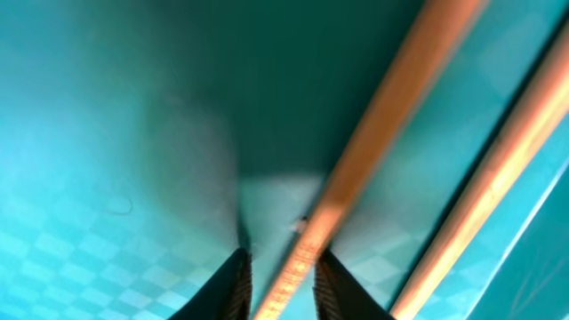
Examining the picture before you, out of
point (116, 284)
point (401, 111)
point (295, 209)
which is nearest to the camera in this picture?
point (401, 111)

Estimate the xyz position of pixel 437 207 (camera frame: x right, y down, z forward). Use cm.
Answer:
(4.1, 1.3, 7.6)

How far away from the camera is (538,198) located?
0.072 metres

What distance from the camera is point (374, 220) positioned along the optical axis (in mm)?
81

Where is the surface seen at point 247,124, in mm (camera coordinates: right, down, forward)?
(-8, -8, 68)

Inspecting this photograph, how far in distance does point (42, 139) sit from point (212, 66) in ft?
0.178

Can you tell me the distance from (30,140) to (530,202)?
13.3cm

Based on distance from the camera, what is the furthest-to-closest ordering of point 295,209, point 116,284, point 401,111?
point 116,284 → point 295,209 → point 401,111

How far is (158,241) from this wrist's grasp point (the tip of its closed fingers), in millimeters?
42

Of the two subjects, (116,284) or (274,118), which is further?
(116,284)

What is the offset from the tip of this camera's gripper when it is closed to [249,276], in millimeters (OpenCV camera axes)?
(-11, 4, 2)

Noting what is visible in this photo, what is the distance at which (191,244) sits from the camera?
0.097 meters

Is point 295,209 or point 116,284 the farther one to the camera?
point 116,284

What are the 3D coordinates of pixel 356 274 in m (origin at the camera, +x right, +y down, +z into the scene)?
(0.025, 0.039, 0.096)

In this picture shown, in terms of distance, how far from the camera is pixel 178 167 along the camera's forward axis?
0.256 feet

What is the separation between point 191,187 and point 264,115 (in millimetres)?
32

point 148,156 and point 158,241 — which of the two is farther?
point 158,241

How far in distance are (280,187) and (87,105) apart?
0.052 metres

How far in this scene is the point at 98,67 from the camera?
6.4 centimetres

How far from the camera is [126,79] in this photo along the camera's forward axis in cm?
6.5

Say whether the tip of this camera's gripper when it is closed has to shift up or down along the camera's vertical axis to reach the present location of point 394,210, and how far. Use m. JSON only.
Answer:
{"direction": "up", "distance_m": 0.021}

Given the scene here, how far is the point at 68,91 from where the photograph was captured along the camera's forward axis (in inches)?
2.68

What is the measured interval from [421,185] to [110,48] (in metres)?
0.079

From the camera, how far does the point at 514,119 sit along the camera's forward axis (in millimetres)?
60

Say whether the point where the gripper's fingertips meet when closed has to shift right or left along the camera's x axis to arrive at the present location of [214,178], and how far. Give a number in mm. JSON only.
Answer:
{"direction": "left", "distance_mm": 18}

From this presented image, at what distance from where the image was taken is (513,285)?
0.089 m

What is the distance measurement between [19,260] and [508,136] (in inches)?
6.61
